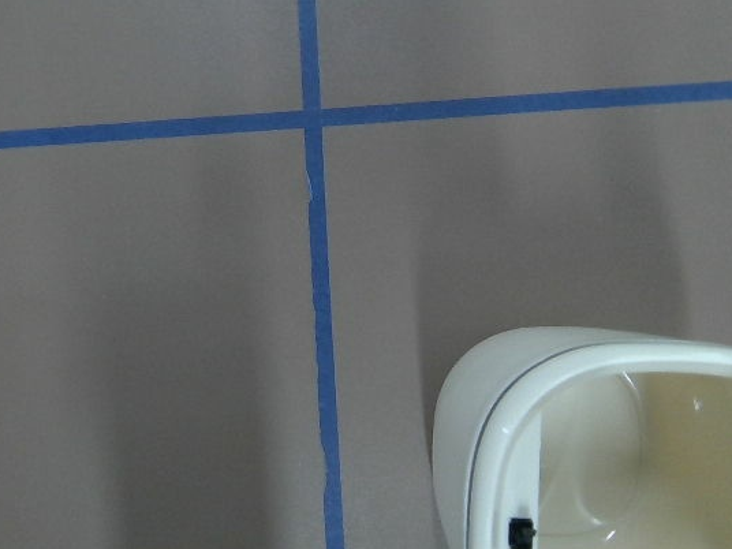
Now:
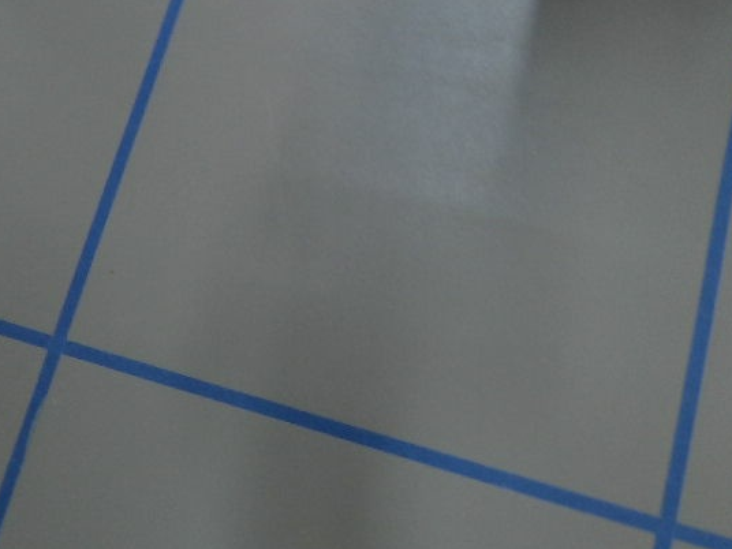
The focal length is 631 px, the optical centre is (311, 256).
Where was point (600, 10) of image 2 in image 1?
out of view
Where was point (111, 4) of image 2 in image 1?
out of view
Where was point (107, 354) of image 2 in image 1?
out of view
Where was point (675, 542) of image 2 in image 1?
[324, 129]
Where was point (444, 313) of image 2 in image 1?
out of view
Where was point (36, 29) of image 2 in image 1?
out of view
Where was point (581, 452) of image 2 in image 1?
[211, 76]
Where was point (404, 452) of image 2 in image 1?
[35, 141]
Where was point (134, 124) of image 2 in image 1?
out of view
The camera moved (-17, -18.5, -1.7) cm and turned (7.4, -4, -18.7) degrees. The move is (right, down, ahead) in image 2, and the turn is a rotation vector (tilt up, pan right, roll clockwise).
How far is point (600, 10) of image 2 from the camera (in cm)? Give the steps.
Same point in image 1: out of view, so can't triangulate
Estimated depth ≈ 43.9 cm
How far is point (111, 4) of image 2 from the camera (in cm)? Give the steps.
Same point in image 1: out of view, so can't triangulate
Estimated depth ≈ 47.4 cm
